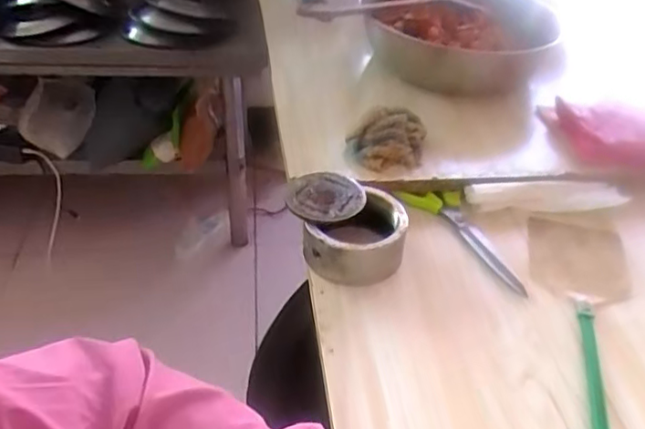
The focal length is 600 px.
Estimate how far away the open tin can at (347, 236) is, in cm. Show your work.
Endpoints: (288, 208), (405, 208)
Physical span ≈ 12.4 cm
Span in the image = 405 - 288 = 117 px
Distance from the camera = focal length * physical span / span in the image = 600 * 12.4 / 117 = 63.6 cm
